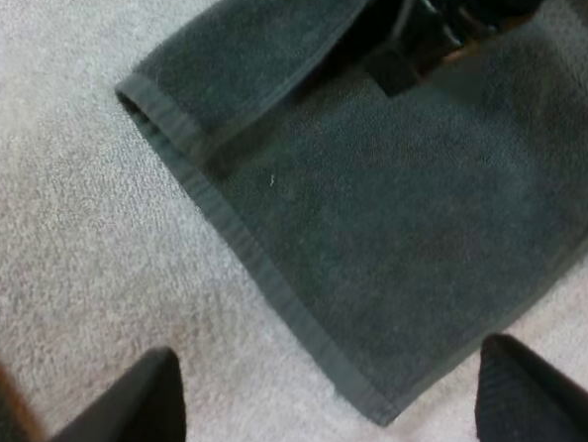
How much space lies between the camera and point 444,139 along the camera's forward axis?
322mm

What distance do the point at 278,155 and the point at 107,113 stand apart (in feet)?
0.290

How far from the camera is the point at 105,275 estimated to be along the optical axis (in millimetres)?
299

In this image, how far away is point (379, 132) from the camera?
1.047 feet

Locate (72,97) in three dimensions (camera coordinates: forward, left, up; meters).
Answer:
(0.306, 0.111, 0.062)

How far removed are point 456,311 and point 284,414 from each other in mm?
103

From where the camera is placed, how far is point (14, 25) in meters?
0.307

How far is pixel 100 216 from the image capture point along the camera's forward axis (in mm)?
302

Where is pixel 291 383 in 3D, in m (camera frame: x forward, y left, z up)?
(0.303, 0.001, -0.081)

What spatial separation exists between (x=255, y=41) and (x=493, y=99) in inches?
5.14

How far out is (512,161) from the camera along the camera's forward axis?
324 millimetres

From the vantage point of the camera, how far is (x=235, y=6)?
31.8cm

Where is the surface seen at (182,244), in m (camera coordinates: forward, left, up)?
(0.304, 0.056, -0.012)

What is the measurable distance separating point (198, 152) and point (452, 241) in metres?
0.141

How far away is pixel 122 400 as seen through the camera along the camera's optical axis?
3.26 inches

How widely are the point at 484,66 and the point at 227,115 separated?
14.0 cm

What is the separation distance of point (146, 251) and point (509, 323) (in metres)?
0.192

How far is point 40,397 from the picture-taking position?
0.291 m
